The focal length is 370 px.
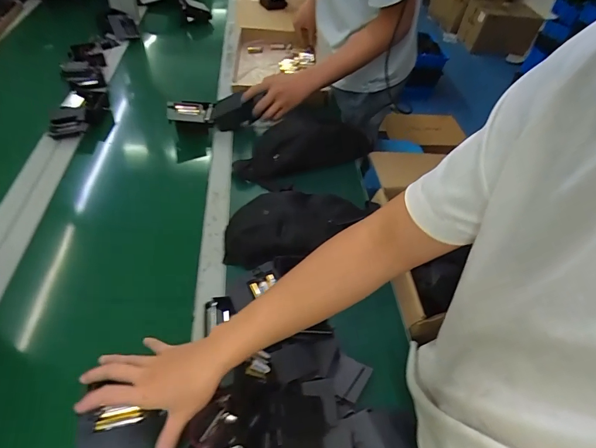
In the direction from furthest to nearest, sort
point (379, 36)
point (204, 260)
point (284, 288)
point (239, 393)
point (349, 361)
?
point (379, 36)
point (204, 260)
point (349, 361)
point (239, 393)
point (284, 288)

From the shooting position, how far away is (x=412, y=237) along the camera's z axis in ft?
1.235

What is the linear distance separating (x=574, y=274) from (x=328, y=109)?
0.786 m

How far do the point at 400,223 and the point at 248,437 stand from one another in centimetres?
30.3

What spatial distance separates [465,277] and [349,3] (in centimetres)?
76.8

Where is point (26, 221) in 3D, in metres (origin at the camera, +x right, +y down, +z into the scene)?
(-0.558, -0.005, 0.759)

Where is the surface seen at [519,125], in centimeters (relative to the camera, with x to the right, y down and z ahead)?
(15.6, -6.9, 26.1)

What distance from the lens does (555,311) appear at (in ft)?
0.821

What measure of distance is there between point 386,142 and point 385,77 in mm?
530

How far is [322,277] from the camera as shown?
397 millimetres

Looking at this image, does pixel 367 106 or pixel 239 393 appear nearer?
pixel 239 393

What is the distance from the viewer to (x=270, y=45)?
1.261m

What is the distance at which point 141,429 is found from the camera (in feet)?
1.456

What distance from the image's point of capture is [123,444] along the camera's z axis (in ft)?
1.407

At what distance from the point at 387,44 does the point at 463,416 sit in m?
0.767

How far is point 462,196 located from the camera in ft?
1.020

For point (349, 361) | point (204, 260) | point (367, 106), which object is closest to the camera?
point (349, 361)

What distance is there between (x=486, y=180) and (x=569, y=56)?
0.309 feet

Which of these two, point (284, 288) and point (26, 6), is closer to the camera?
point (284, 288)

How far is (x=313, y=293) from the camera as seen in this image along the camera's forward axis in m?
0.398

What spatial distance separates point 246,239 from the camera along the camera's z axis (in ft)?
2.080

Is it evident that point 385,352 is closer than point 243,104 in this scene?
Yes

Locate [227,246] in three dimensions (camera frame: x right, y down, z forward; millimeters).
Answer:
(-122, 39, 640)
